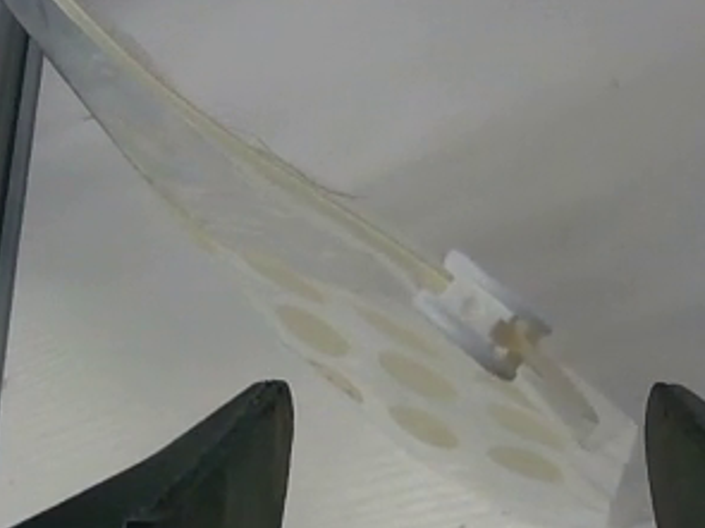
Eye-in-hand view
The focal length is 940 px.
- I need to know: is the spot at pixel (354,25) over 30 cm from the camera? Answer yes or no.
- Yes.
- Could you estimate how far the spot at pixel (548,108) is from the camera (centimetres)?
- Roughly 35.6 cm.
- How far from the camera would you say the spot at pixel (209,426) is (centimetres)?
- Roughly 12.2 cm.
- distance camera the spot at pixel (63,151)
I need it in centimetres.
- Roughly 49.9 cm.
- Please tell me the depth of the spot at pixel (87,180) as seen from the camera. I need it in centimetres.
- Roughly 47.8 cm.
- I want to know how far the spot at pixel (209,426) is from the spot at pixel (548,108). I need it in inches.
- Roughly 10.4 in.
